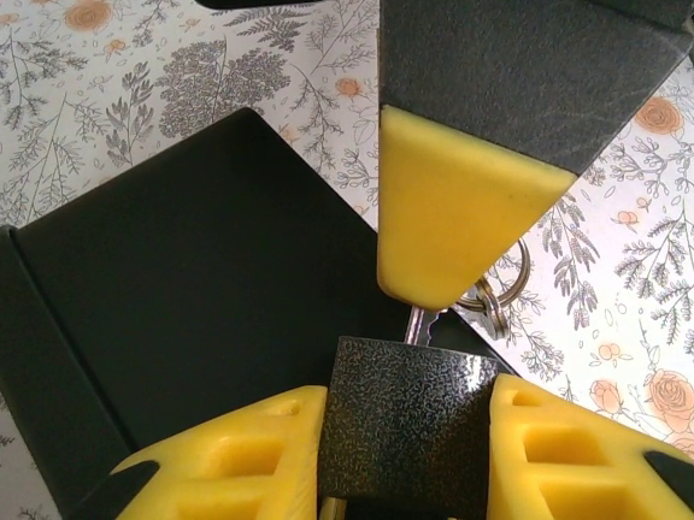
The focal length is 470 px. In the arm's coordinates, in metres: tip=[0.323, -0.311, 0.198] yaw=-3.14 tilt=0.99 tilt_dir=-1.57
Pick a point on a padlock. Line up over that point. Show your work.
Padlock: pixel (410, 425)
Going straight down, the gripper lands at: (398, 403)
Offset right in the picture ~ 0.002 m
Offset up in the picture ~ -0.006 m
Picture right, in the arm's axes = (cos(yaw), sin(yaw)) = (cos(-3.14), sin(-3.14)) = (-1.000, -0.002)
Picture up, in the arm's axes = (-sin(yaw), cos(yaw)) = (0.002, -1.000)
Move = offset right * picture right + offset up * picture up = 0.002 * (-1.000, -0.002) + (-0.006) * (0.002, -1.000) = (-0.002, 0.006) m
Target = tip + move = (0.323, -0.311) + (-0.002, 0.006) = (0.321, -0.305) m
Length of the move = sqrt((-0.002)**2 + 0.006**2) = 0.006 m
Lined up already (within 0.02 m)? 0.006 < 0.02, so yes
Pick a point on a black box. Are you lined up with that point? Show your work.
Black box: pixel (182, 269)
Going straight down, the gripper lands at: (398, 403)
Offset right in the picture ~ -0.055 m
Offset up in the picture ~ 0.034 m
Picture right, in the arm's axes = (cos(yaw), sin(yaw)) = (cos(-3.14), sin(-3.14)) = (-1.000, -0.002)
Picture up, in the arm's axes = (-sin(yaw), cos(yaw)) = (0.002, -1.000)
Move = offset right * picture right + offset up * picture up = -0.055 * (-1.000, -0.002) + 0.034 * (0.002, -1.000) = (0.055, -0.034) m
Target = tip + move = (0.323, -0.311) + (0.055, -0.034) = (0.378, -0.345) m
Length of the move = sqrt(0.055**2 + (-0.034)**2) = 0.065 m
Lined up (within 0.02 m)? 0.065 >= 0.02, so no
